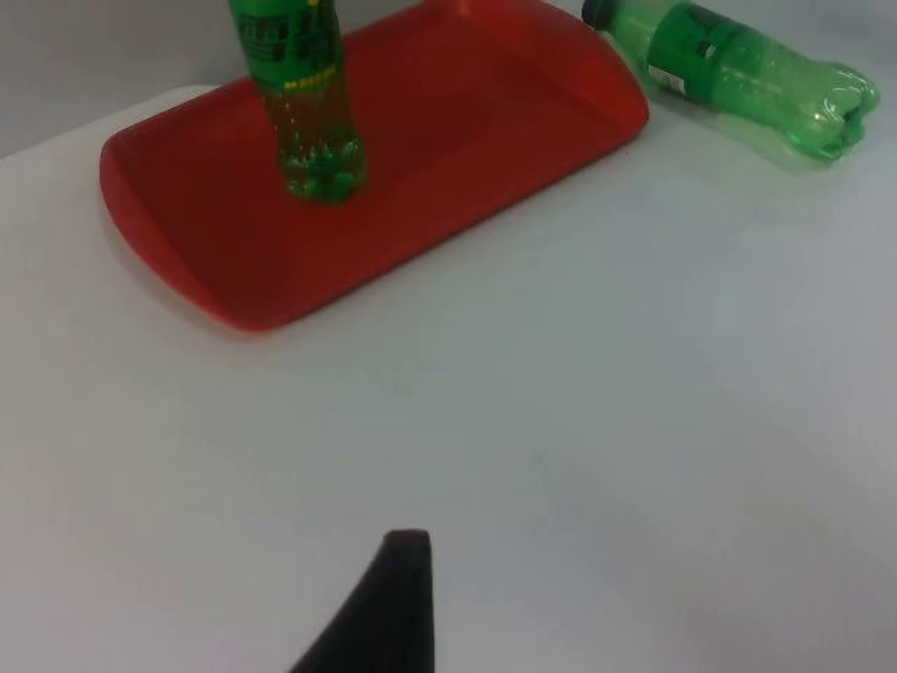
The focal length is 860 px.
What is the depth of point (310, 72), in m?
0.53
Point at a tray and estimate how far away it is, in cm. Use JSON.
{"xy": [463, 140], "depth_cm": 64.6}
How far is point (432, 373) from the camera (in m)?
0.51
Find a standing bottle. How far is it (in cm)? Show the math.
Pixel: (302, 98)
Opposite edges: (263, 105), (347, 88)
Apparent size = √((347 − 263)² + (105 − 88)²) = 86 px
Real size ≈ 5.5 cm
Depth = focal length × real size ÷ apparent size = 860 × 5.5 ÷ 86 = 55.0 cm
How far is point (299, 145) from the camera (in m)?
0.58
